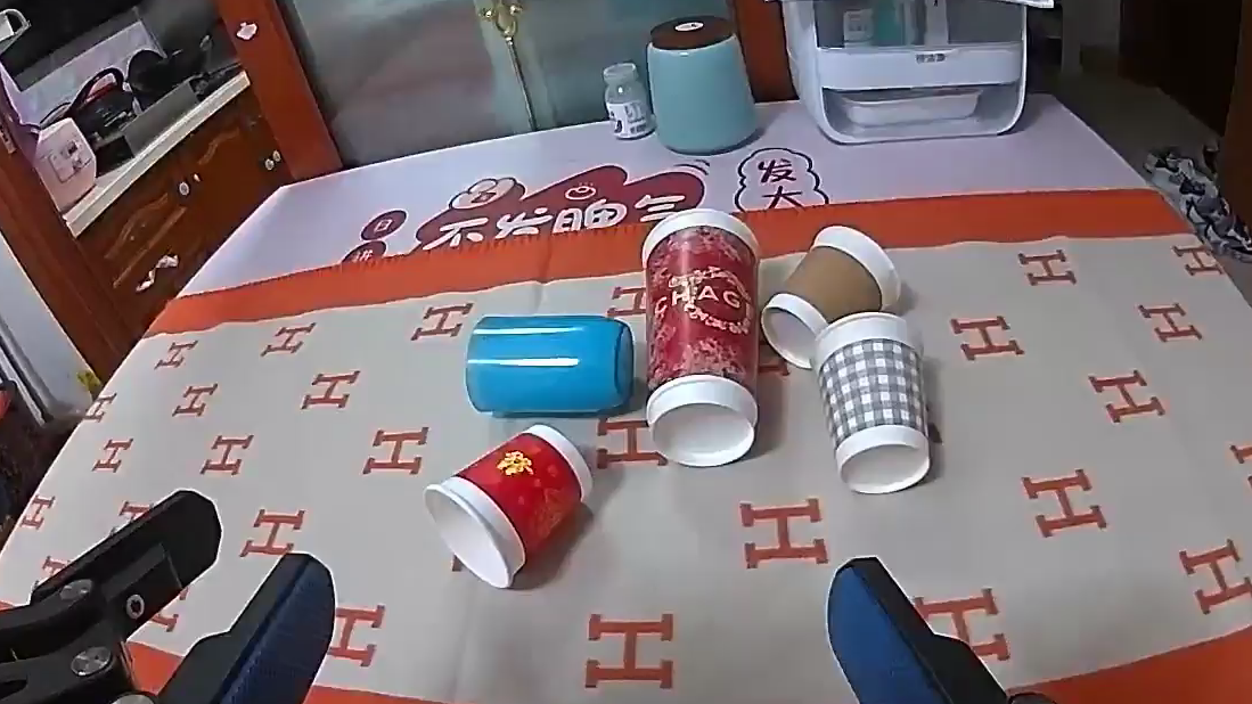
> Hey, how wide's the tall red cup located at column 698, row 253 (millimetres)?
68mm
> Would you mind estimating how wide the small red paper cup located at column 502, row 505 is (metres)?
0.060m
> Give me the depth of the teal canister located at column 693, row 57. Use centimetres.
66.6cm
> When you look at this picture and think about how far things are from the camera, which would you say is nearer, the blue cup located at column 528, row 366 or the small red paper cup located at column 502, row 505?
the small red paper cup
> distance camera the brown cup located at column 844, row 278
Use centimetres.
44.2cm
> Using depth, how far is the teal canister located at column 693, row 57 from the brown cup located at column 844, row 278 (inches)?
14.0in
